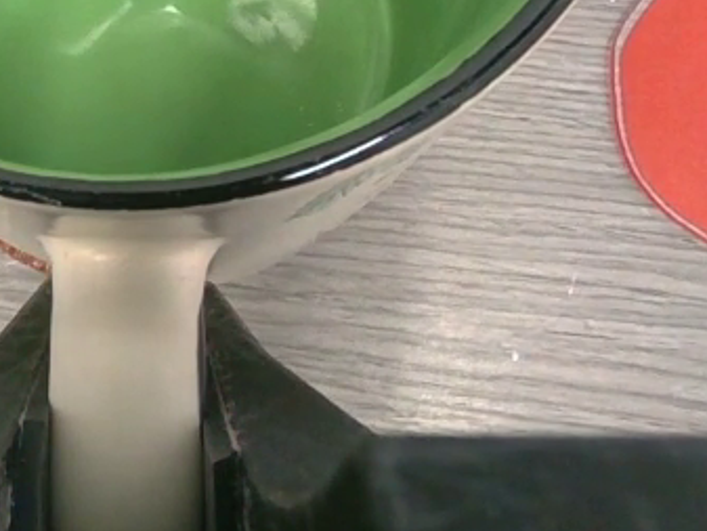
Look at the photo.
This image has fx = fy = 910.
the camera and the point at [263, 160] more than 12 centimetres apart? no
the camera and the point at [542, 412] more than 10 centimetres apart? yes
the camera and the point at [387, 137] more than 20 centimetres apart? no
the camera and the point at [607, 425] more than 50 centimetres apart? no
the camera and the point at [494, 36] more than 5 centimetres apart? yes
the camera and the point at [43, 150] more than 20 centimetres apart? no
